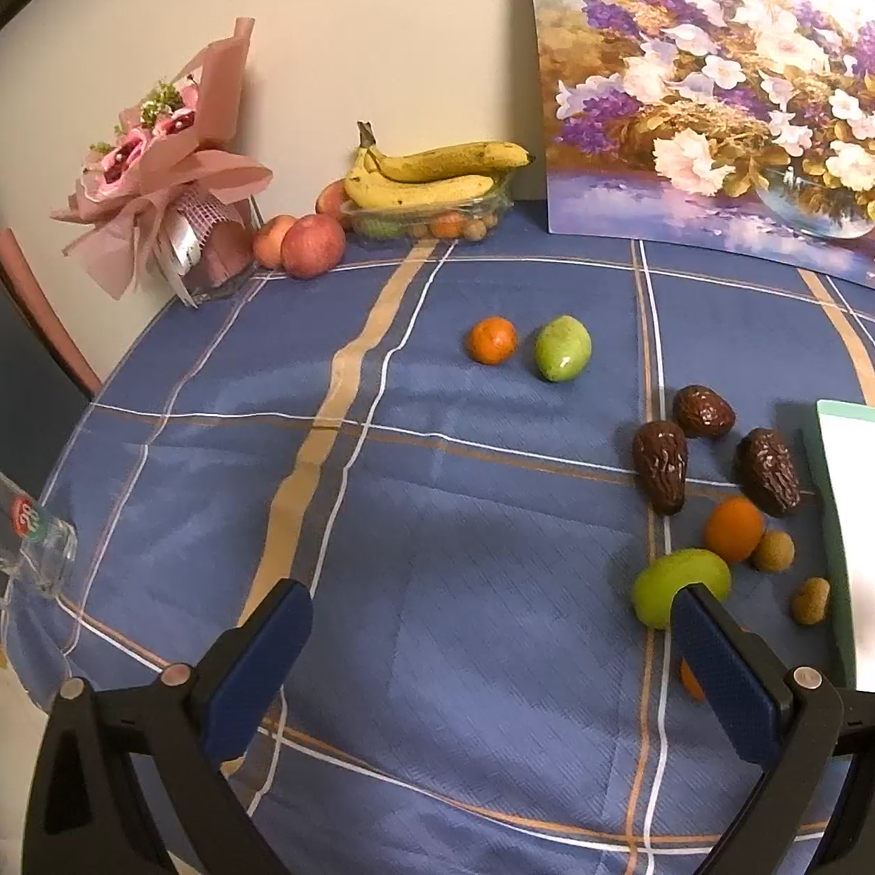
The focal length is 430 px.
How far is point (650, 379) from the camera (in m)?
0.286
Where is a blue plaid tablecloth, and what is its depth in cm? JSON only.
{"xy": [411, 524], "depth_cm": 24.5}
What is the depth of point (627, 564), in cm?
21.8
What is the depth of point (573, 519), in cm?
23.6
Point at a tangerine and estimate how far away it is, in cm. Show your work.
Location: (492, 341)
Opposite edges: (468, 353), (515, 330)
Apparent size = √((515 − 468)² + (353 − 330)²) = 52 px
Real size ≈ 3.7 cm
Depth = focal length × real size / apparent size = 430 × 3.7 / 52 = 30.6 cm
